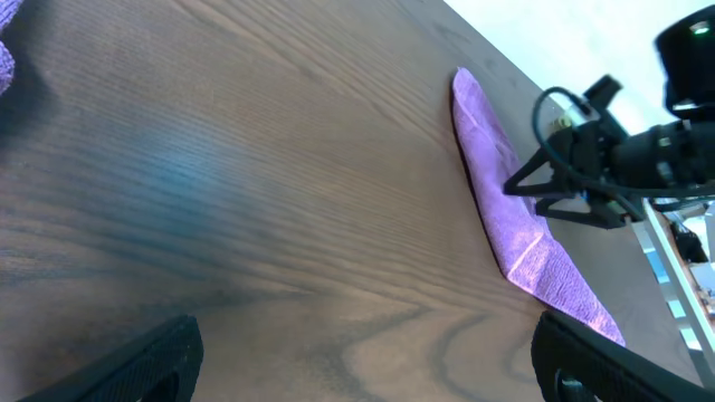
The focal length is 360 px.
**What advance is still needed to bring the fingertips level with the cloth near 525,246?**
Approximately 10.2 inches.

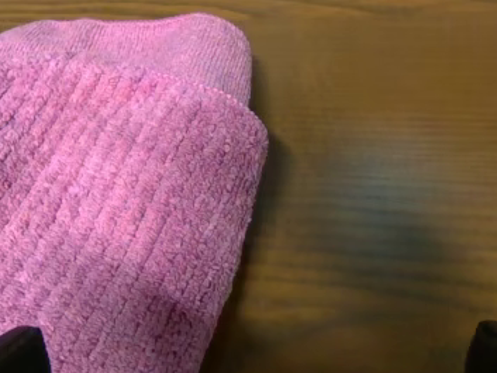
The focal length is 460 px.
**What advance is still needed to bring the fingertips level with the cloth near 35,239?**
Approximately 2.4 inches.

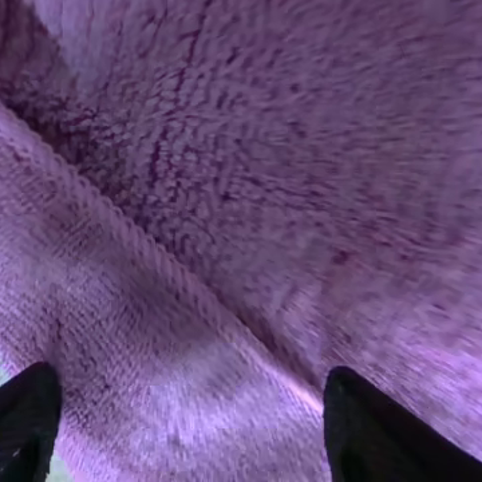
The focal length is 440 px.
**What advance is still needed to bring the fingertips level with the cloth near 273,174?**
Approximately 1.4 inches.

